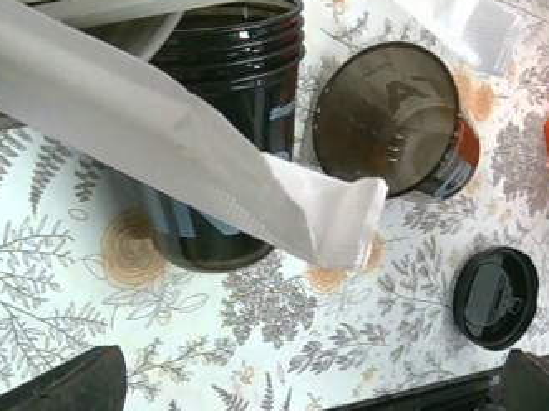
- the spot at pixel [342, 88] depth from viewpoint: 38 cm
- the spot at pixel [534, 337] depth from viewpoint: 70 cm
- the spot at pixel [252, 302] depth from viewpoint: 38 cm
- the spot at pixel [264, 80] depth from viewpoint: 25 cm
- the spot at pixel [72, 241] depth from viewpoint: 30 cm
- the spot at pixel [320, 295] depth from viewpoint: 43 cm
